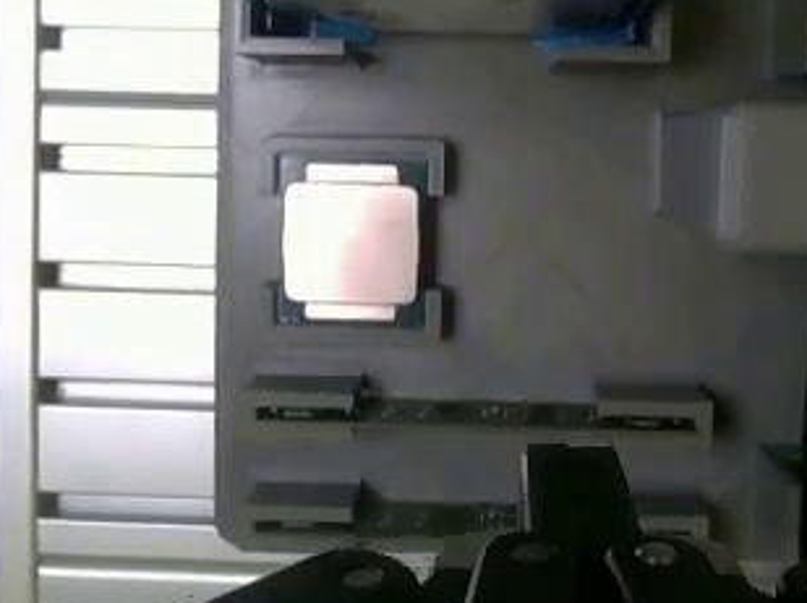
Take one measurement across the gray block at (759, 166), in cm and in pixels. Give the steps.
Actual size ≈ 2.9 cm
Opposite edges: (759, 97), (759, 251)
Size in the image = 251 − 97 = 154 px
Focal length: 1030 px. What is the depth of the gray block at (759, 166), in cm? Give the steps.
Depth = focal length × actual size / size in the image = 1030 × 2.9 / 154 = 19.4 cm
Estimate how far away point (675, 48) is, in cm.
32.9
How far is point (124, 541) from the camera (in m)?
0.352
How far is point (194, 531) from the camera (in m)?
0.351
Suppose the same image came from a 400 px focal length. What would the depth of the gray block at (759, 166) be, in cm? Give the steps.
Depth = focal length × actual size / size in the image = 400 × 2.9 / 154 = 7.5 cm
